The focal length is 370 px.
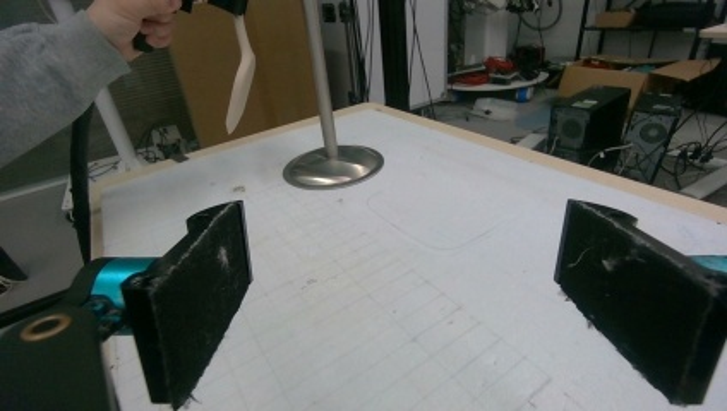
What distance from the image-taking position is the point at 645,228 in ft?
1.165

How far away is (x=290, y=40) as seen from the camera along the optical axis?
185.2cm

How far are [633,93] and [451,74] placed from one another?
1306mm

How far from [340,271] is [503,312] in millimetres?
143

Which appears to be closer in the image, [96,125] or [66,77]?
[66,77]

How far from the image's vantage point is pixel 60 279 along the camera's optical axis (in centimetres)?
153.4

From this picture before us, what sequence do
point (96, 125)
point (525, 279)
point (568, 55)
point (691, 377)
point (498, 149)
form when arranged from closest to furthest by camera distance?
point (691, 377) < point (525, 279) < point (498, 149) < point (96, 125) < point (568, 55)

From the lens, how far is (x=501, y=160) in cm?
51.2

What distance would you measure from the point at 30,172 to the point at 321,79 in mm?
2789

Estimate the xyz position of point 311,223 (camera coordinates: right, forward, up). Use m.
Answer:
(-0.058, 0.420, -0.021)

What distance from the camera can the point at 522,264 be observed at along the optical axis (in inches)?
12.95

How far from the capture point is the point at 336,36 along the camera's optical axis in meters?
2.274

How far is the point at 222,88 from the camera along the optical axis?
1.824m

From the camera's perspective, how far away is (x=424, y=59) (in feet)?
7.668

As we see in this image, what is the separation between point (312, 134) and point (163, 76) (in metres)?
2.143

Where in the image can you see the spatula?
(240, 77)

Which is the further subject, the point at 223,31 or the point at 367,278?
the point at 223,31

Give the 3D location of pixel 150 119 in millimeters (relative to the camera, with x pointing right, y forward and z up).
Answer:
(-1377, 2396, 556)
